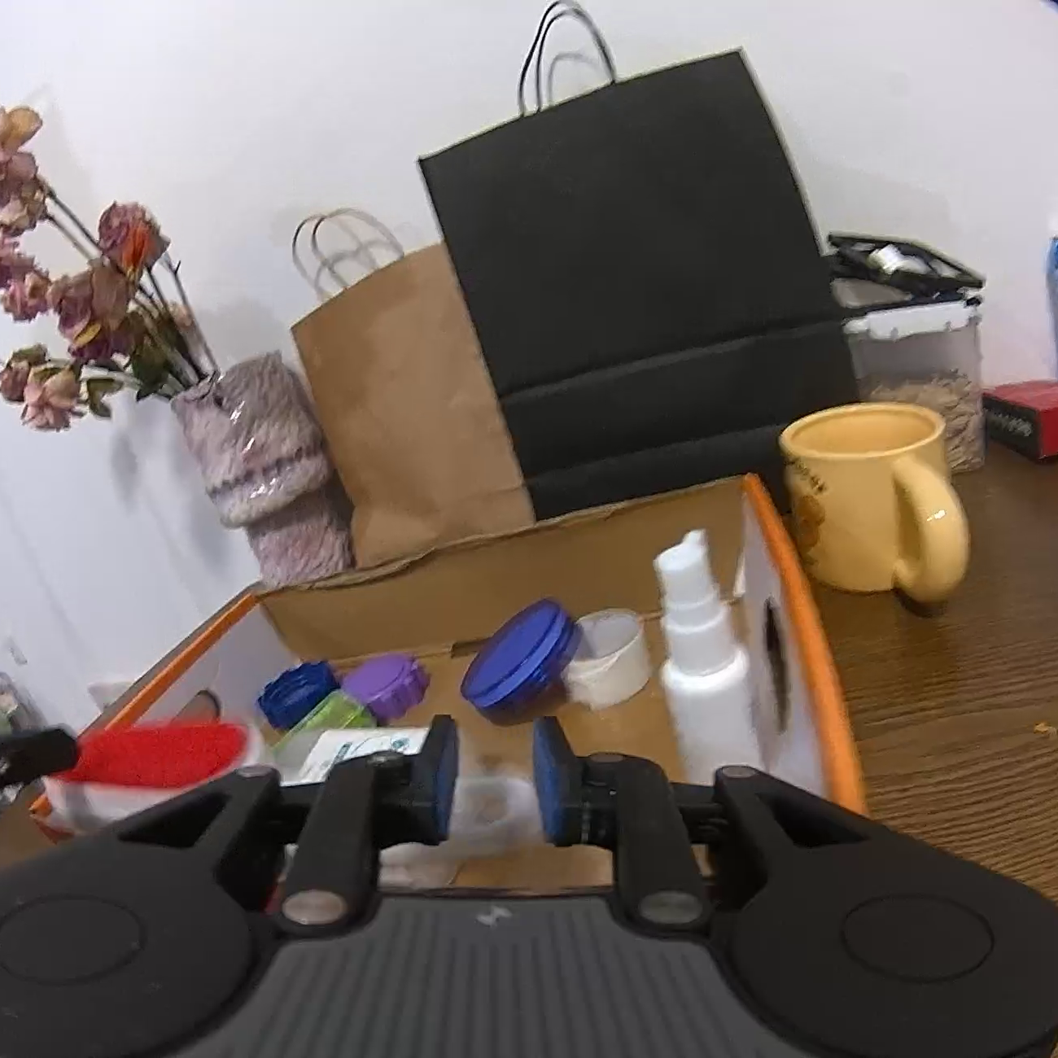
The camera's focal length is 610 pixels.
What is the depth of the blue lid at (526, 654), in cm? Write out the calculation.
Actual size ≈ 6.2 cm
Edge pixels: (470, 702), (570, 618)
Size in the image = √((570 − 470)² + (702 − 618)²) = 131 px
Depth = focal length × actual size ÷ size in the image = 610 × 6.2 ÷ 131 = 28.9 cm
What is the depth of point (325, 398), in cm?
55.3
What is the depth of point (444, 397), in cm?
48.0
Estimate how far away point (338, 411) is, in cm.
54.8
